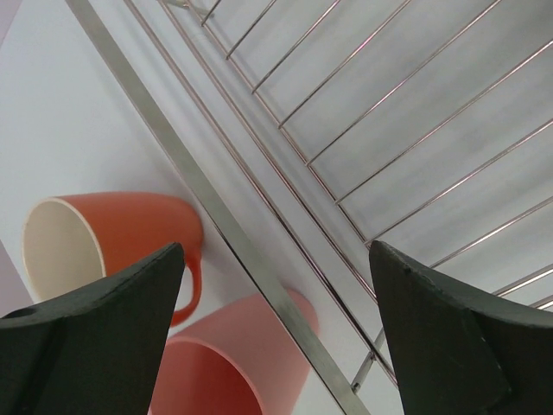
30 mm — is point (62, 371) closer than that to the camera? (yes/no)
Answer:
no
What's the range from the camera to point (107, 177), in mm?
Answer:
322
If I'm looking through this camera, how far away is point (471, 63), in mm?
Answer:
181
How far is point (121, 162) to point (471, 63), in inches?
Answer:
11.2
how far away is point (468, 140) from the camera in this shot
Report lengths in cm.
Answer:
18.7
